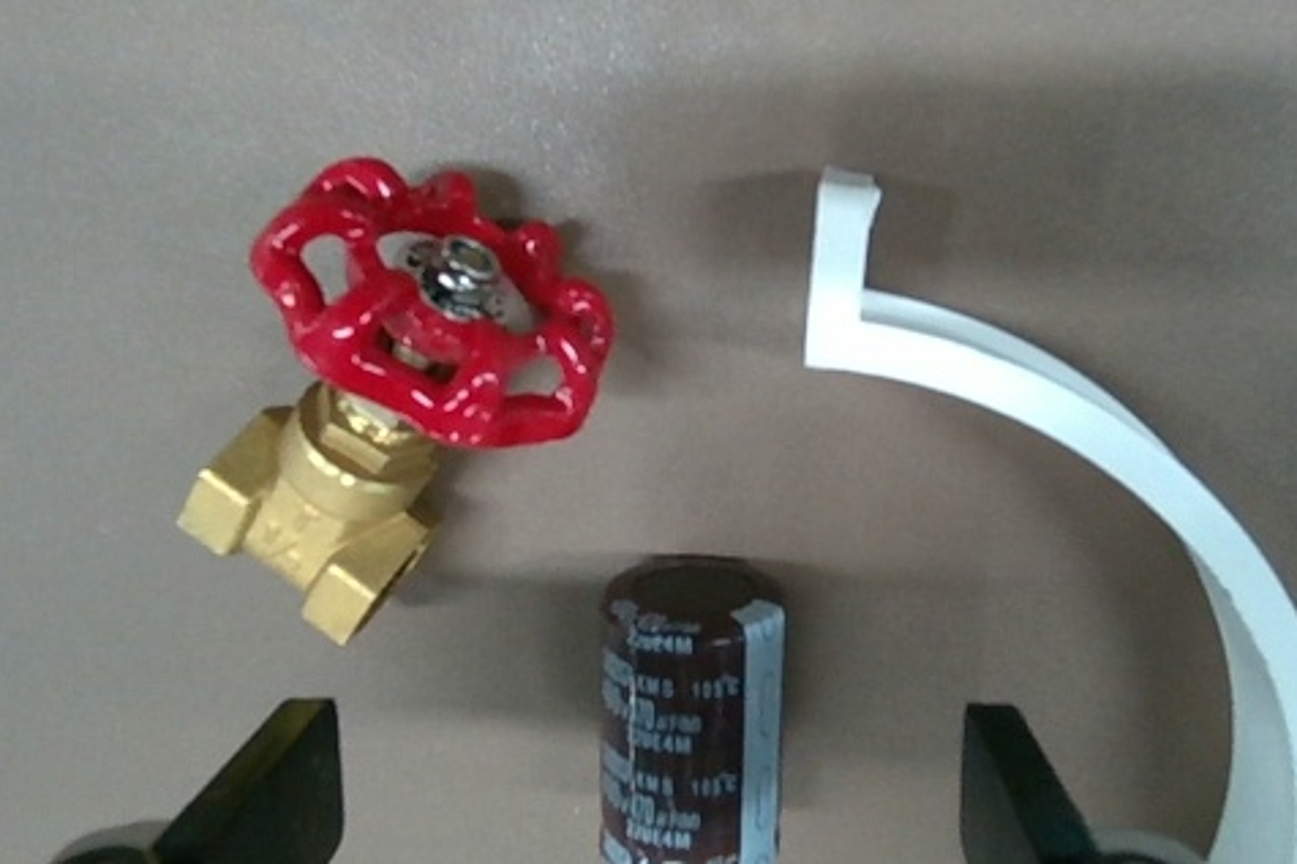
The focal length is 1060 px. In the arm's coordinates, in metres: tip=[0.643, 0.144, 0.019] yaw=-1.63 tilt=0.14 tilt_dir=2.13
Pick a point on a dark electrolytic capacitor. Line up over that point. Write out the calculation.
Dark electrolytic capacitor: at (693, 622)
Spot straight below the gripper: (650, 759)
Gap right in the picture ≈ 0.008 m
Gap up in the picture ≈ 0.024 m
Picture right, in the arm's axes = (cos(yaw), sin(yaw)) = (cos(-1.63), sin(-1.63)) = (-0.059, -0.998)
Picture up, in the arm's axes = (-sin(yaw), cos(yaw)) = (0.998, -0.059)
Move = gap right * picture right + gap up * picture up = 0.008 * (-0.059, -0.998) + 0.024 * (0.998, -0.059) = (0.023, -0.009) m
New position = tip + move = (0.643, 0.144) + (0.023, -0.009) = (0.666, 0.135) m
Distance to move = sqrt(0.023^2 + (-0.009)^2) = 0.025 m
Lined up before the move (within 0.02 m)? 0.025 >= 0.02, so no
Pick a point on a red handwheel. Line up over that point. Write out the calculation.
Red handwheel: at (456, 306)
Spot straight below the gripper: (650, 759)
Gap right in the picture ≈ -0.023 m
Gap up in the picture ≈ 0.073 m
Picture right, in the arm's axes = (cos(yaw), sin(yaw)) = (cos(-1.63), sin(-1.63)) = (-0.059, -0.998)
Picture up, in the arm's axes = (-sin(yaw), cos(yaw)) = (0.998, -0.059)
Move = gap right * picture right + gap up * picture up = -0.023 * (-0.059, -0.998) + 0.073 * (0.998, -0.059) = (0.074, 0.019) m
New position = tip + move = (0.643, 0.144) + (0.074, 0.019) = (0.717, 0.163) m
Distance to move = sqrt(0.074^2 + 0.019^2) = 0.076 m
Lined up before the move (within 0.02 m)? 0.076 >= 0.02, so no
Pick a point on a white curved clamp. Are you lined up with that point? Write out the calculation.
White curved clamp: at (1282, 832)
Spot straight below the gripper: (650, 759)
Gap right in the picture ≈ 0.098 m
Gap up in the picture ≈ -0.013 m
Picture right, in the arm's axes = (cos(yaw), sin(yaw)) = (cos(-1.63), sin(-1.63)) = (-0.059, -0.998)
Picture up, in the arm's axes = (-sin(yaw), cos(yaw)) = (0.998, -0.059)
Move = gap right * picture right + gap up * picture up = 0.098 * (-0.059, -0.998) + (-0.013) * (0.998, -0.059) = (-0.019, -0.097) m
New position = tip + move = (0.643, 0.144) + (-0.019, -0.097) = (0.624, 0.047) m
Distance to move = sqrt((-0.019)^2 + (-0.097)^2) = 0.099 m
Lined up (within 0.02 m)? 0.099 >= 0.02, so no
